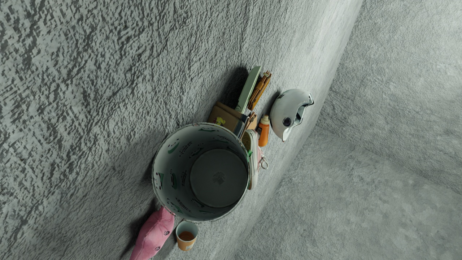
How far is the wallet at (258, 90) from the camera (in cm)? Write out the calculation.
Opposite edges: (269, 72), (248, 109)
True size ≈ 15.3 cm
Size in pixels = √((269 - 248)² + (109 - 72)²) = 43 px
Focal length ≈ 330 px
Depth = focal length · true size / size in pixels = 330 · 15.3 / 43 = 117.4 cm
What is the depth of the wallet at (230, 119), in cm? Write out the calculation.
Opposite edges: (211, 111), (244, 127)
True size ≈ 10.3 cm
Size in pixels = √((244 - 211)² + (127 - 111)²) = 37 px
Depth = focal length · true size / size in pixels = 330 · 10.3 / 37 = 91.9 cm
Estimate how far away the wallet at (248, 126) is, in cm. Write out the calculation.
Opposite edges: (253, 111), (242, 142)
True size ≈ 13.1 cm
Size in pixels = √((253 - 242)² + (142 - 111)²) = 33 px
Depth = focal length · true size / size in pixels = 330 · 13.1 / 33 = 131.0 cm
